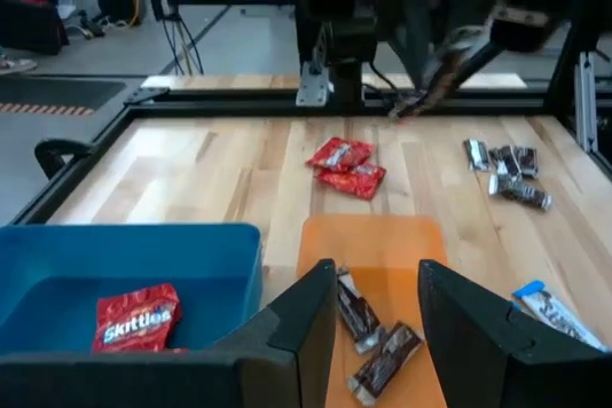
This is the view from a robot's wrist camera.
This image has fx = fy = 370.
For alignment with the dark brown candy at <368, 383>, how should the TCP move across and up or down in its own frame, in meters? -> right by 0.008, down by 0.166
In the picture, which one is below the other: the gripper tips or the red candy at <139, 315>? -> the red candy at <139, 315>
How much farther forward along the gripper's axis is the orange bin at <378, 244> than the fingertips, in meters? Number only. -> 0.244
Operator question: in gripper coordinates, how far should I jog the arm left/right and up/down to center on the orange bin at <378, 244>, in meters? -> right by 0.023, down by 0.105
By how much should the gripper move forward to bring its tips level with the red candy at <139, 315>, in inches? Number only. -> 7.2
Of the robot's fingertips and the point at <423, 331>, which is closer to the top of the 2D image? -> the robot's fingertips
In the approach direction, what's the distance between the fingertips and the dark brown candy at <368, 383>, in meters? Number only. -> 0.125
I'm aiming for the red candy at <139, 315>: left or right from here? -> left
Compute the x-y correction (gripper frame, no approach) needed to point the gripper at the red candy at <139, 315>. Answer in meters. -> left by 0.196, down by 0.147
